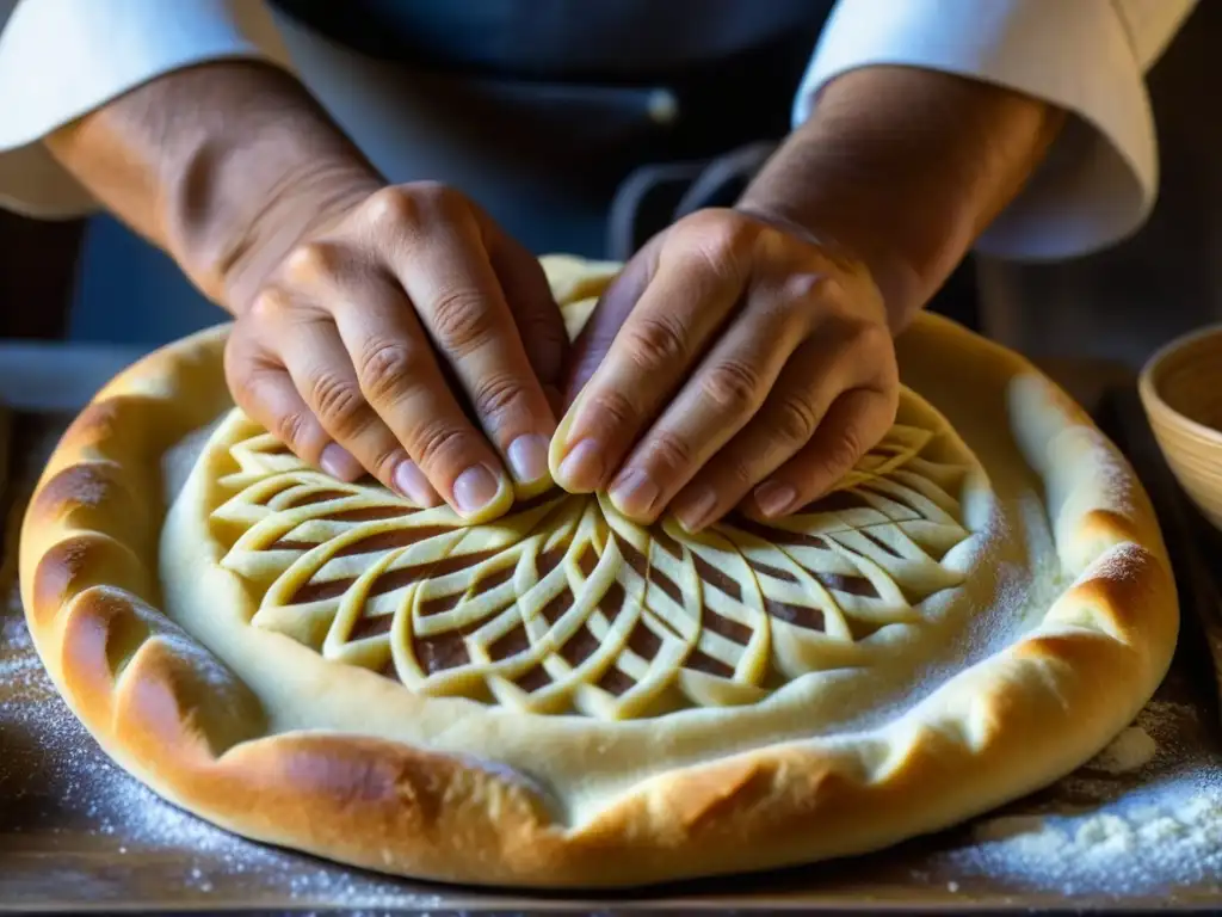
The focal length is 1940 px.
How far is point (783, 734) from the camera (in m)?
0.573
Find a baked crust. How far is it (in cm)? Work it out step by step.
Location: (576, 771)
Edge pixels: (55, 677), (1167, 660)
Span in pixels = sqrt((1167 - 55)**2 + (677 - 660)**2) = 1112 px
Actual span ~ 33.0 cm
Distance from the camera = focal length * actual span / span in pixels = 1940 * 33.0 / 1112 = 57.6 cm
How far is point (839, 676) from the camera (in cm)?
58.7
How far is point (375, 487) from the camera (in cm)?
64.8
